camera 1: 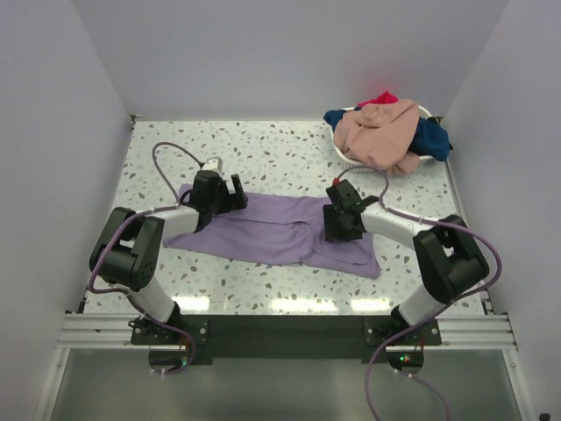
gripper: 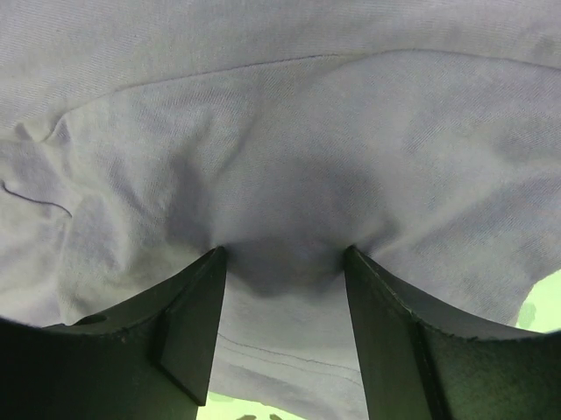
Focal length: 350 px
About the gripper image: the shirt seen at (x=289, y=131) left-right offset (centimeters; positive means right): 0.2
